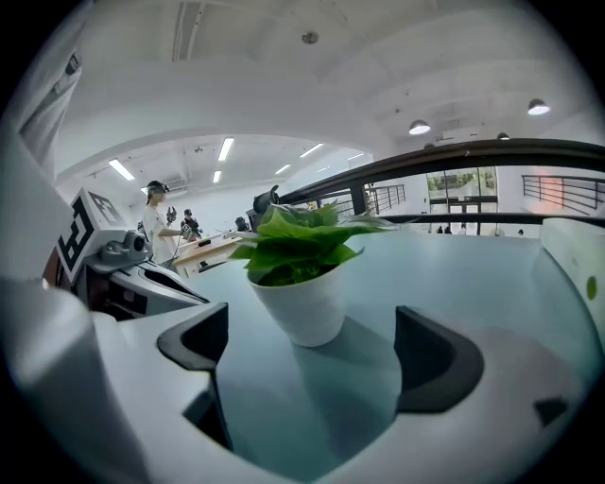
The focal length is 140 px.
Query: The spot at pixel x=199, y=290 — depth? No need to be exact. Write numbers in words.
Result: thirteen inches
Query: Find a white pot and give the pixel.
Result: x=304, y=303
